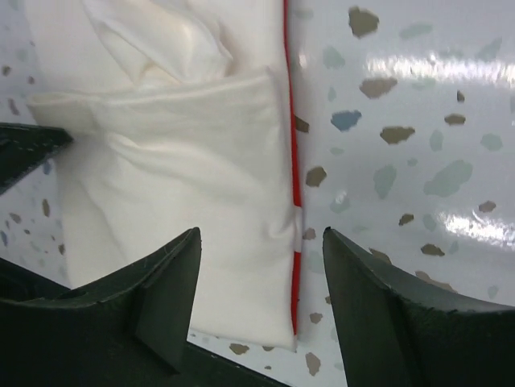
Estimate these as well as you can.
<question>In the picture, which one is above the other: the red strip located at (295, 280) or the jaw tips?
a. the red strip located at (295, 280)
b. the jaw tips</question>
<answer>b</answer>
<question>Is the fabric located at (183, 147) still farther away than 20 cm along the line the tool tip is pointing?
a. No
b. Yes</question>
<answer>a</answer>
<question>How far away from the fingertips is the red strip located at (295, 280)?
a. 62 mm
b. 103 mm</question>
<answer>b</answer>
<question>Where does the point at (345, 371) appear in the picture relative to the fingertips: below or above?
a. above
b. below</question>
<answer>b</answer>
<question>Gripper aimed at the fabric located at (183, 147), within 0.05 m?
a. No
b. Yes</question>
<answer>a</answer>
